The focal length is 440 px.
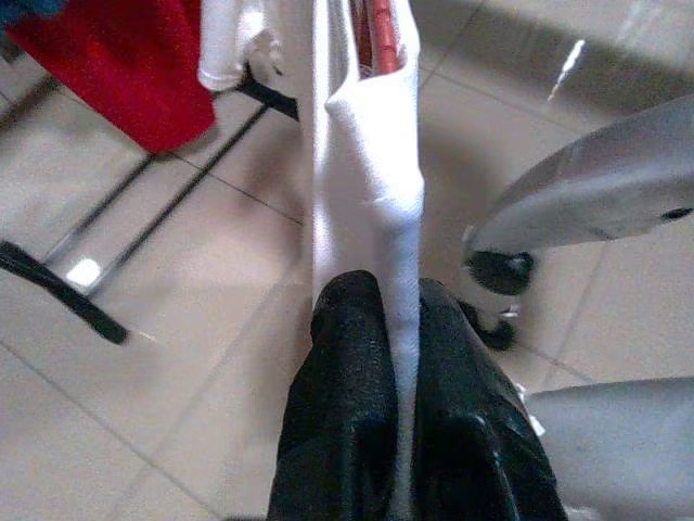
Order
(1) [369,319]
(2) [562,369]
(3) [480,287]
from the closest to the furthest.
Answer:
(1) [369,319] < (3) [480,287] < (2) [562,369]

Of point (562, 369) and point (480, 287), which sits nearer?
point (480, 287)

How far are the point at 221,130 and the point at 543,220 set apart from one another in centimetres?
88.0

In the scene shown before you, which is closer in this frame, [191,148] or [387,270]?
[387,270]

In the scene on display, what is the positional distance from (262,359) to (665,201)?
72.7cm

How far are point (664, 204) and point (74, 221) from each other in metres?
1.141

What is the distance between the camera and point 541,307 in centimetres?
91.9

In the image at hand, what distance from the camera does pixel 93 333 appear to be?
93.3cm

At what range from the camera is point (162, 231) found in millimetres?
1016

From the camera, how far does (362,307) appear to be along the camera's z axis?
71 millimetres

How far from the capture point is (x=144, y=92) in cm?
83.9

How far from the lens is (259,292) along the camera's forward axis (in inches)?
37.08

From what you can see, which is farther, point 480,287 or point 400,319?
point 480,287

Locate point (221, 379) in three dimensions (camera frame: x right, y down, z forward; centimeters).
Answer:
(-25.2, 23.3, 87.8)

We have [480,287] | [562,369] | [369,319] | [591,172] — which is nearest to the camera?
[369,319]

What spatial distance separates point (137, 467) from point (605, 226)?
2.861ft

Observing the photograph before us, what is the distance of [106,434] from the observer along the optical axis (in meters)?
0.857

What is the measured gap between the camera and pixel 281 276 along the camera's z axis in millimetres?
954

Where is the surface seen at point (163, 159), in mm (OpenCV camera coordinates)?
(-460, -254, 1093)

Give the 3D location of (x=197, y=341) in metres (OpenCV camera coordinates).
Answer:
(-0.310, 0.163, 0.909)

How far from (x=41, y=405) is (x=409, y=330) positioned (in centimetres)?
106.9

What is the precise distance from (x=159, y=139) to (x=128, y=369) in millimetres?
484

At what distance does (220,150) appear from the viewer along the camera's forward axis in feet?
3.563
